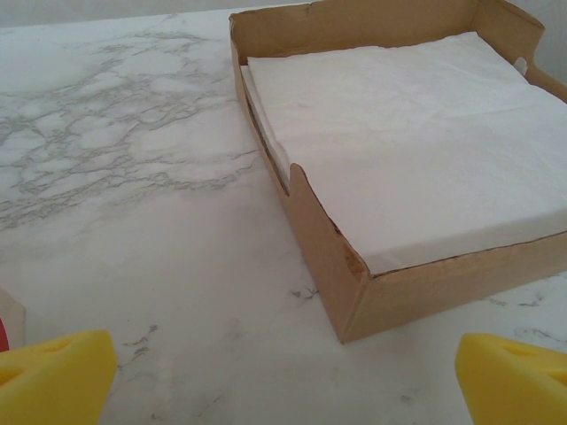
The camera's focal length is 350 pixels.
What is the range offset of the spot at <69, 164> behind the napkin tray at <398, 177>? (in millimeters)
38

Under 73mm from the camera, the spot at <127, 342>?
No.

Under 50mm from the camera, the spot at <482, 351>?
No.

Depth reading at the spot at <215, 31>? (in millimeters)
339

What's nearer the camera in this picture, the spot at <135, 57> or the spot at <472, 95>?
spot at <472, 95>

How far is the spot at <36, 96> from me, looking through this camera? (in millimeters)
268

